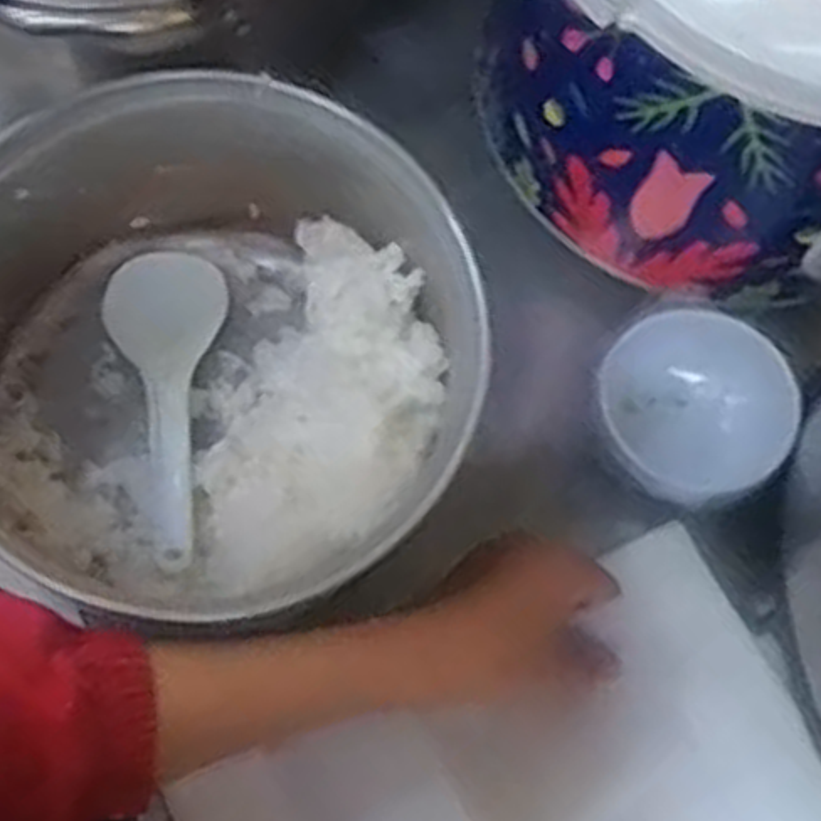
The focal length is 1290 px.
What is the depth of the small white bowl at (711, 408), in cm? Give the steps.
Edges: (596, 406), (803, 406)
Actual size: about 9.9 cm
Size in pixels = 803 - 596 = 207 px
Distance = focal length * actual size / size in pixels = 1290 * 9.9 / 207 = 61.7 cm
